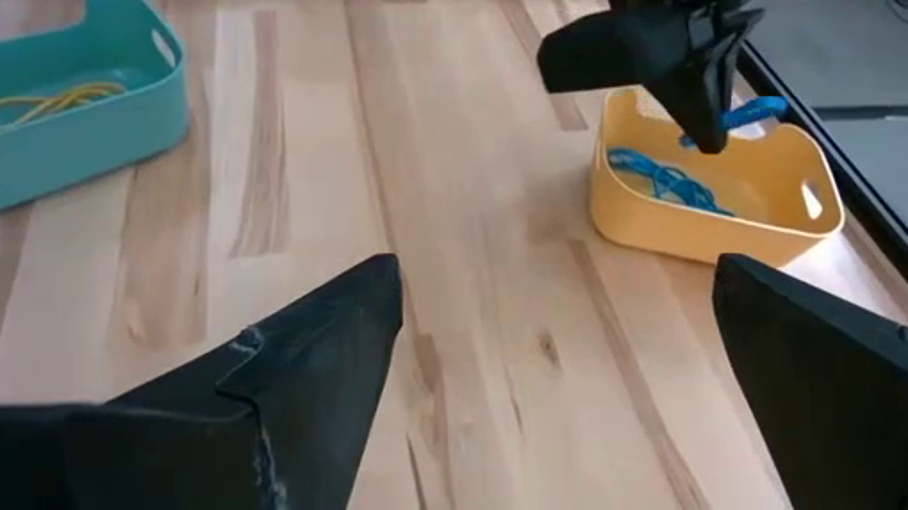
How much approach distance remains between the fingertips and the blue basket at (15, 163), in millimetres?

175

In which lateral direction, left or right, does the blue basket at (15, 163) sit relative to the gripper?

left

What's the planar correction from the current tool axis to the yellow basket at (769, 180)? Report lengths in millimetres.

right by 173; down by 89

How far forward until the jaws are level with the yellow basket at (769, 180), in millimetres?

299

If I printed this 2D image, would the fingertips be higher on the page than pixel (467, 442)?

yes

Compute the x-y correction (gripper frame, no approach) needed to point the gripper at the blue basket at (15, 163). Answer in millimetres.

left by 261; down by 35

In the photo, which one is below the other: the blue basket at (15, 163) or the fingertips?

the fingertips

